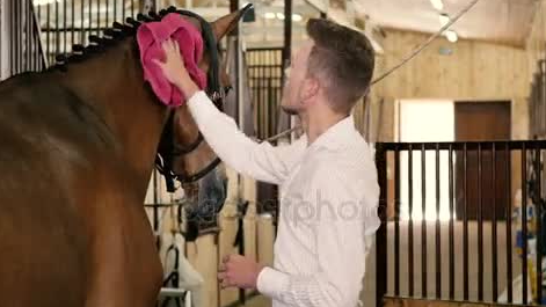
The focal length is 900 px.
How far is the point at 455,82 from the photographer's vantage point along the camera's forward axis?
53.0ft

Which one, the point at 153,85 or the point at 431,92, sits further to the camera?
the point at 431,92

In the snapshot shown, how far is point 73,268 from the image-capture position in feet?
5.35

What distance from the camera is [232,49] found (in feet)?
21.0

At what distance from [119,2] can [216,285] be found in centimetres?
515

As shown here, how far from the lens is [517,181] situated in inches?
599

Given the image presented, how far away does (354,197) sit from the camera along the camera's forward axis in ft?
5.21

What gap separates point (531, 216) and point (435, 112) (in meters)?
8.46

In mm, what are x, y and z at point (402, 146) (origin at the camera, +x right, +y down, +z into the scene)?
(468, -25, 3237)

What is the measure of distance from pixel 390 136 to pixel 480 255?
40.8 ft

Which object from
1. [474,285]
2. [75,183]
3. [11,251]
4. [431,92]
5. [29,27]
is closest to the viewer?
[11,251]

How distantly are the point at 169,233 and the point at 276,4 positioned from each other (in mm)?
7469

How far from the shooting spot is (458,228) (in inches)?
563

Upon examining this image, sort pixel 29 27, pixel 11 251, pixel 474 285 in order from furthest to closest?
pixel 474 285 > pixel 29 27 > pixel 11 251

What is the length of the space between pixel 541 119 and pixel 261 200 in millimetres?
3778

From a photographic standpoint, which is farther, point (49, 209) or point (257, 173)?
point (257, 173)

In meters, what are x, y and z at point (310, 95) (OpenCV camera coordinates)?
(0.07, -0.11, 1.65)

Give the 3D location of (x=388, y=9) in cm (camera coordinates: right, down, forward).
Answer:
(177, -220, 1373)

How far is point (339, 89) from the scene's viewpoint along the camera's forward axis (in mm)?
1629

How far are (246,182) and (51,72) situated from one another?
5439mm

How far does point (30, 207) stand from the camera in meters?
1.55

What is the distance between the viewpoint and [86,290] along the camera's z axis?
1.69m

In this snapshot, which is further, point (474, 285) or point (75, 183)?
point (474, 285)
